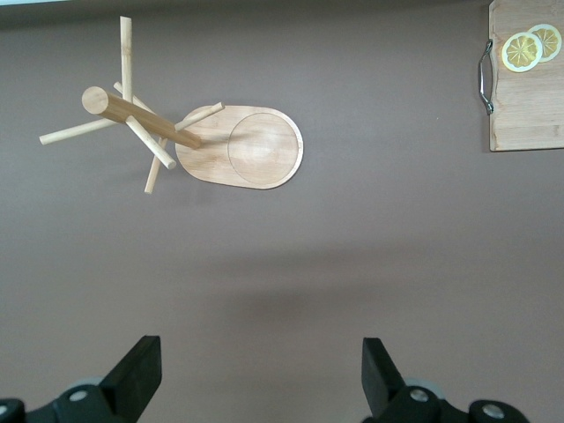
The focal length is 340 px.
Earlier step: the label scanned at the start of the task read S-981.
What depth does the camera see pixel x=85, y=326 at in m? No need to be exact.
Answer: about 0.62 m
Is distance camera to pixel x=81, y=112 smaller than 0.3 m? Reply YES or NO.
Answer: NO
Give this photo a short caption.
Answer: Wooden peg stand on a grey surface
Work out how far the rack at pixel x=251, y=149 is from the camera's viewpoint. Measure in m. No need to be exact.
Answer: about 0.58 m
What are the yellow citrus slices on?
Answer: A wooden board with a metal handle
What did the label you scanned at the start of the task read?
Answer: The label read S-981.
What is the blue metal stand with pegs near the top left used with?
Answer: The stand with pegs isn't blue metal; it looks like light-coloured wood, and nothing is hanging on it.
